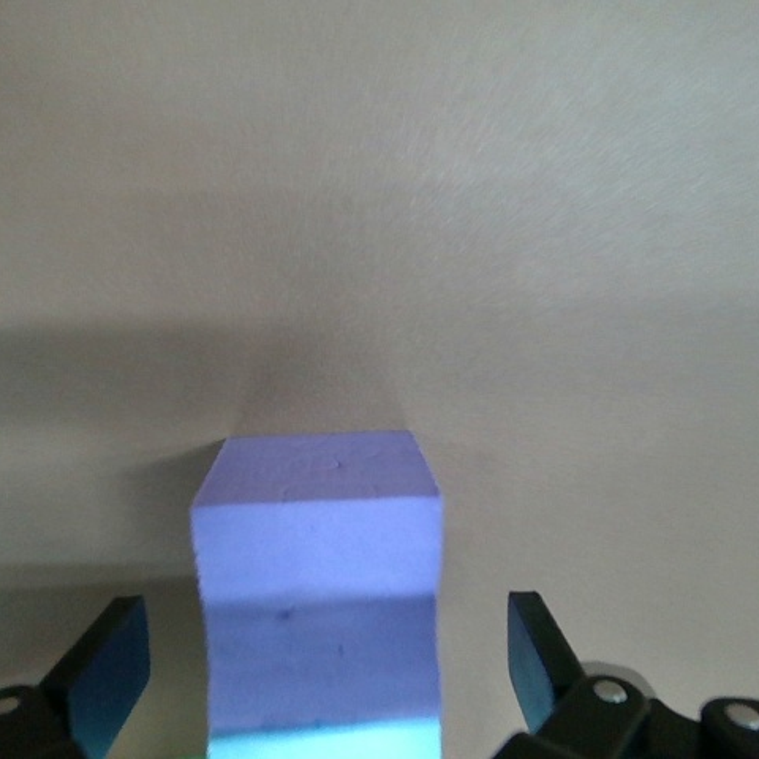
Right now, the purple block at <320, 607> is 2.1 centimeters from the gripper tips.
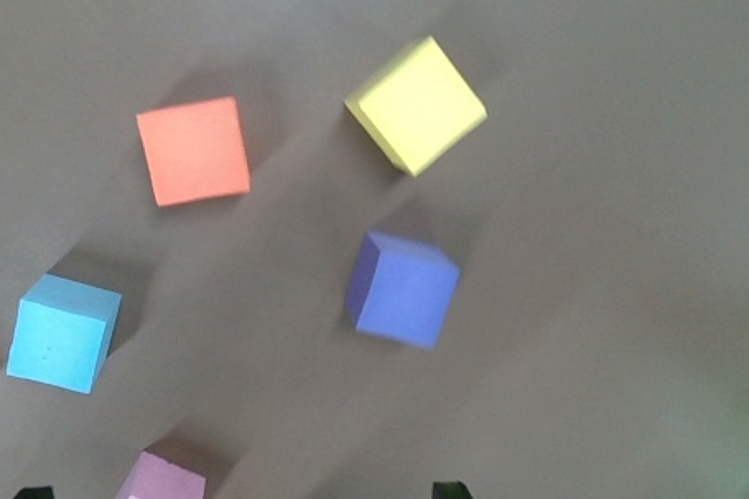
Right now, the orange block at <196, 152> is 28.6 centimeters from the gripper tips.
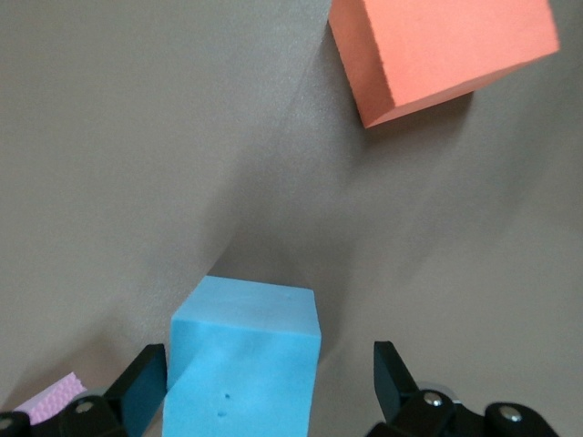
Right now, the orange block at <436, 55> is 14.0 centimeters from the gripper tips.
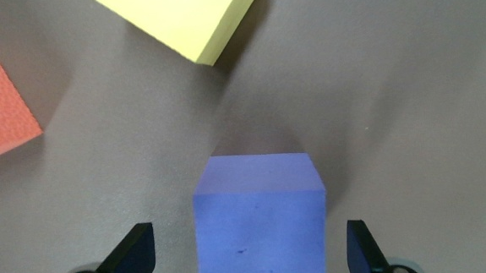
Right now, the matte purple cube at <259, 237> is 2.2 centimeters from the gripper tips.
